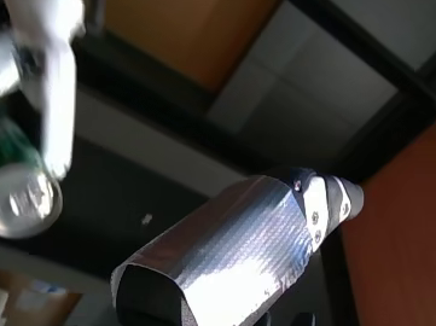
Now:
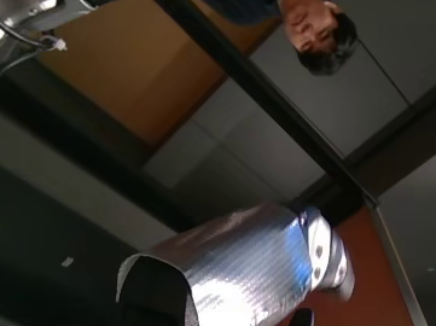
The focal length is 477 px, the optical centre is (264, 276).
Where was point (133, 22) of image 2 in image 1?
out of view
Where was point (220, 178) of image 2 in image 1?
[285, 113]
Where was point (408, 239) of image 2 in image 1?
out of view
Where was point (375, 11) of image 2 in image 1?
out of view
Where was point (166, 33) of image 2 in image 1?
out of view
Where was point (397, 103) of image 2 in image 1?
out of view
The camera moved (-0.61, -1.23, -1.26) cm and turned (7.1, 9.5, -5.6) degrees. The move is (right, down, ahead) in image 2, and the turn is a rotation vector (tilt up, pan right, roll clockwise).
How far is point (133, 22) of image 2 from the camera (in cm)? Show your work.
Same point in image 1: out of view, so can't triangulate
Estimated depth ≈ 232.8 cm
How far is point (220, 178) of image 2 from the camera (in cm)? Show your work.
Same point in image 1: (285, 113)
Lens distortion: small
Without the rotation = (285, 113) rotated by (-7.1, -9.5, 5.6) degrees = (219, 175)
Disparity in y = 175 - 178 = -3 px, too small to triangulate
Estimated depth ≈ 272.4 cm
